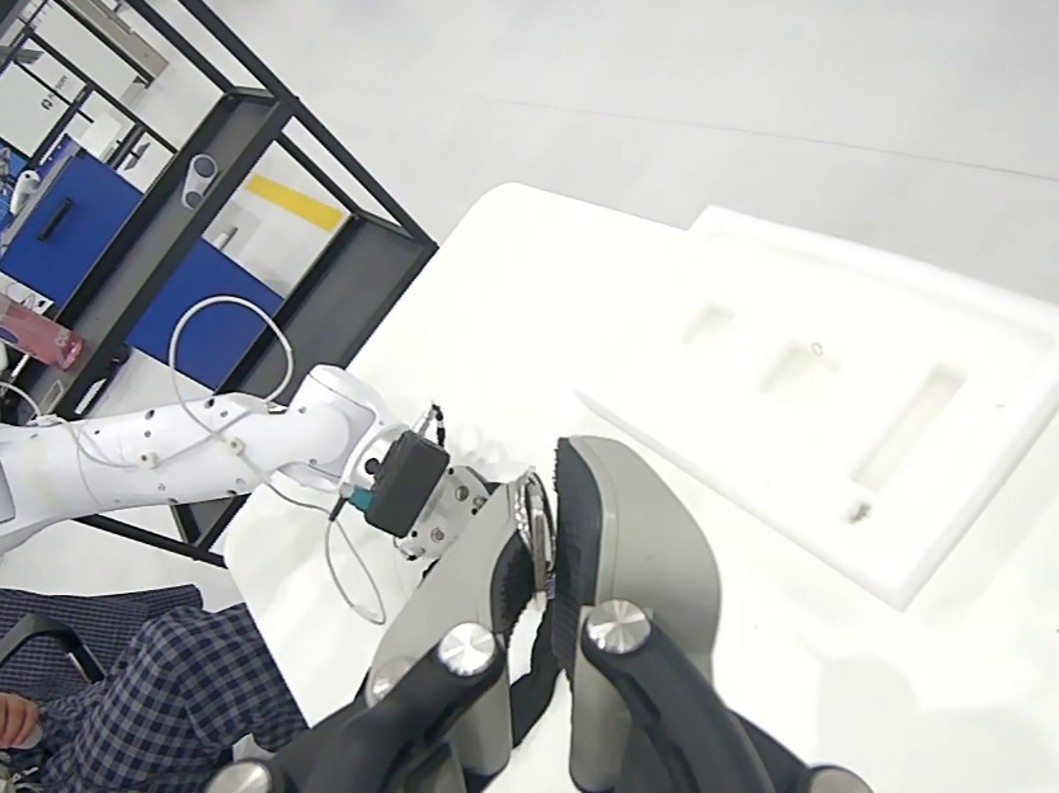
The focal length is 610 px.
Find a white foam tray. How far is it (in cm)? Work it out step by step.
Position in the image: (861, 396)
Endpoints: (744, 508), (906, 259)
Apparent size = √((906 − 744)² + (508 − 259)²) = 297 px
Actual size ≈ 21.0 cm
Distance = focal length × actual size ÷ apparent size = 610 × 21.0 ÷ 297 = 43.1 cm
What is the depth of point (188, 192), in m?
0.988
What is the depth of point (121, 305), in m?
0.976
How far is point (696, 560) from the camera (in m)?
0.100
